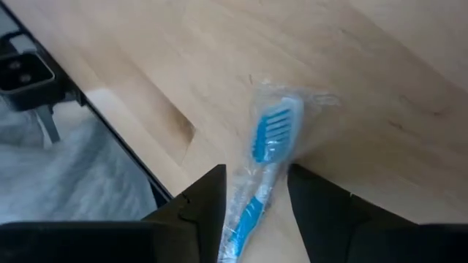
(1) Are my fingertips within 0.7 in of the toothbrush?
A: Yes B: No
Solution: B
